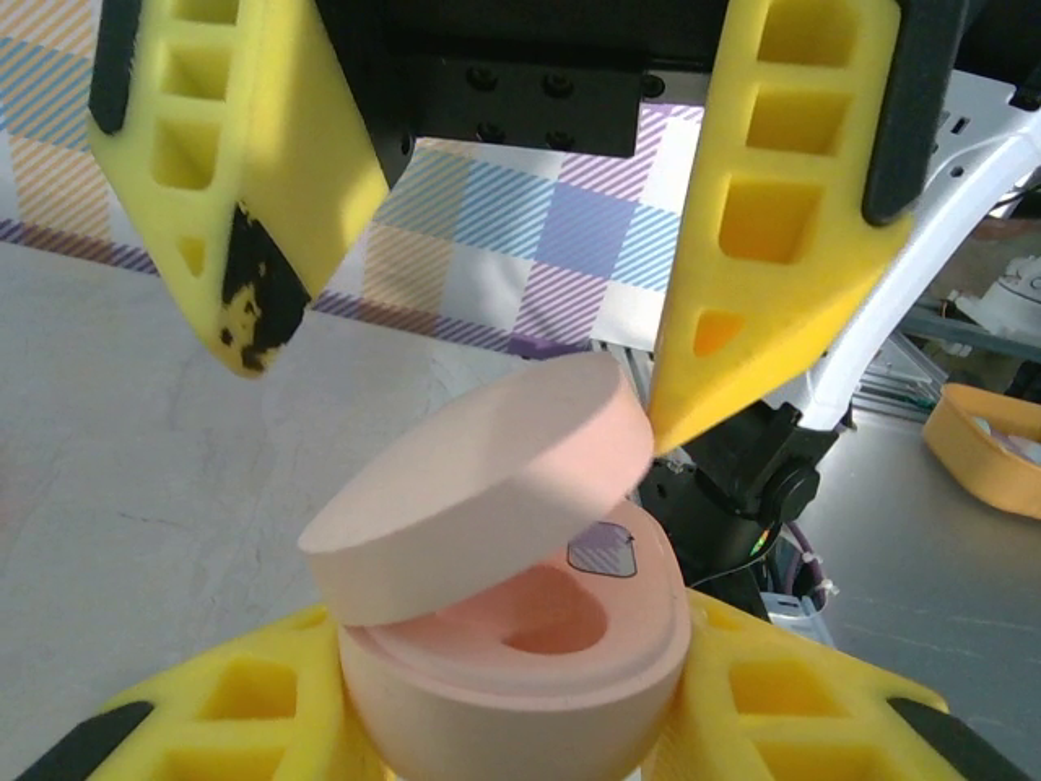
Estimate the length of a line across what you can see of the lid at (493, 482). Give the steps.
True span ~ 3.9 cm
Endpoints: (315, 574), (640, 407)
Span in the image = sqrt((640 - 315)**2 + (574 - 407)**2) = 365 px
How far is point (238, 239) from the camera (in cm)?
8.7
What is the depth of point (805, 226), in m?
0.078
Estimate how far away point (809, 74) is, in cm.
7.4
